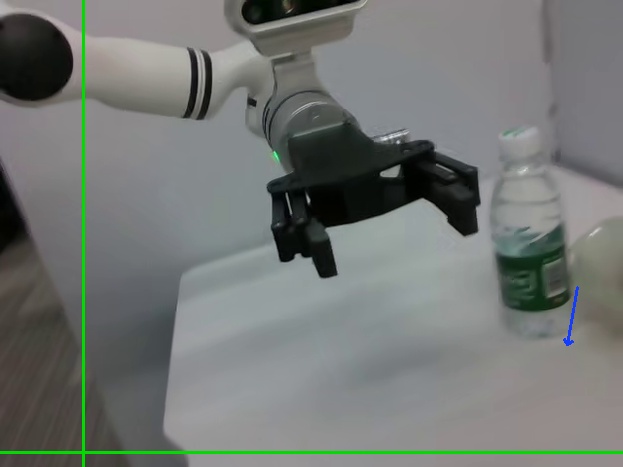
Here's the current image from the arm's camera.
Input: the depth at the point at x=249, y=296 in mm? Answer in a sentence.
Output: The picture puts the point at x=249, y=296 at a depth of 752 mm.
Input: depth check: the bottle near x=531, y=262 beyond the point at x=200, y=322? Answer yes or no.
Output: no
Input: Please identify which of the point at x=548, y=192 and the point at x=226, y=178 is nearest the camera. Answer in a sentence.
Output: Of the point at x=226, y=178 and the point at x=548, y=192, the one nearer the lens is the point at x=548, y=192.
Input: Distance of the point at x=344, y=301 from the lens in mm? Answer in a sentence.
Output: The point at x=344, y=301 lies at roughly 674 mm from the camera.
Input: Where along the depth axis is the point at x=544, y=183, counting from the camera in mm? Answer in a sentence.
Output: The distance from the camera to the point at x=544, y=183 is 479 mm.
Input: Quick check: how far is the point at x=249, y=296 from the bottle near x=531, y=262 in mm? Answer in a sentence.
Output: The actual distance between the point at x=249, y=296 and the bottle near x=531, y=262 is close to 378 mm.
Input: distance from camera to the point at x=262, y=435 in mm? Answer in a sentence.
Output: From the viewpoint of this photo, the point at x=262, y=435 is 490 mm away.
